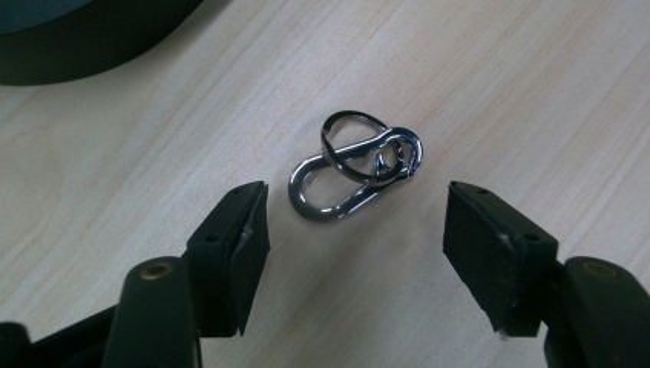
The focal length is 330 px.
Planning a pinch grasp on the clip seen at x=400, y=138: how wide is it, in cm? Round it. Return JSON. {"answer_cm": 3}
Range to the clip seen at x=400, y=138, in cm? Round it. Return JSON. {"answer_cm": 12}
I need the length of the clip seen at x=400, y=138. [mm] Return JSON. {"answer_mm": 47}
